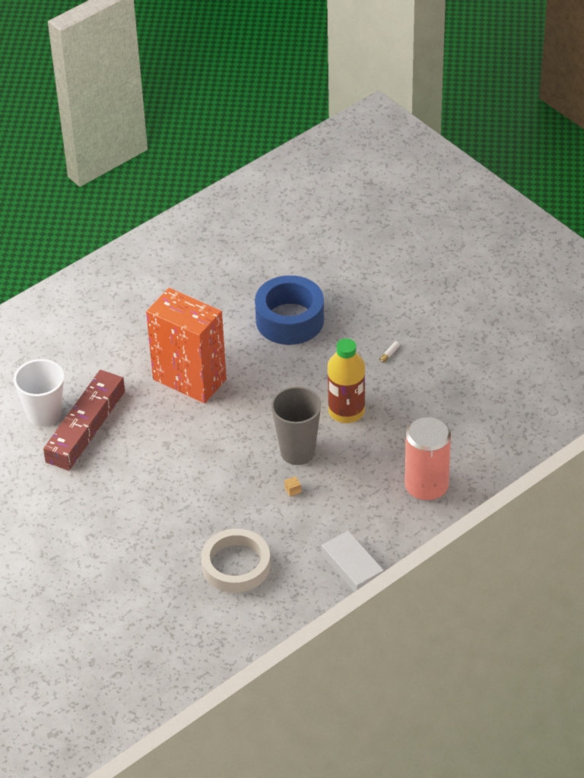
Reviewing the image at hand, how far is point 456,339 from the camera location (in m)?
3.565

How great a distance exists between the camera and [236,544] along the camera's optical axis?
129.40 inches

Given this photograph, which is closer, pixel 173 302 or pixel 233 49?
pixel 173 302

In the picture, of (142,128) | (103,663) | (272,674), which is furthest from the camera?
(142,128)

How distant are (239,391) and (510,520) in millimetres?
745

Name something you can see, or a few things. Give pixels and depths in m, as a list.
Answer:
- can [427,458]: 3.263 m

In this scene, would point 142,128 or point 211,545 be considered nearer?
point 211,545

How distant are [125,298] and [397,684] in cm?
98.8

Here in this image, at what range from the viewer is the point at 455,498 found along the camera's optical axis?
3341 millimetres

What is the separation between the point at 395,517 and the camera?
331.7 centimetres

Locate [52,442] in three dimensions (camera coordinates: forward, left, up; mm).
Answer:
(3389, 366, -82)

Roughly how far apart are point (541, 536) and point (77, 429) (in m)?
0.808

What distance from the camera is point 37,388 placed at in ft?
11.391

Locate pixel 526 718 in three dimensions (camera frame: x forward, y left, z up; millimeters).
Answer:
(3277, -346, -486)

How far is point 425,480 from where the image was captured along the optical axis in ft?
10.826

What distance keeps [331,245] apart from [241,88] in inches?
64.56

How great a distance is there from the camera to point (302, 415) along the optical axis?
11.122ft

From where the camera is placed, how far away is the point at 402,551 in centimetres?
327.3
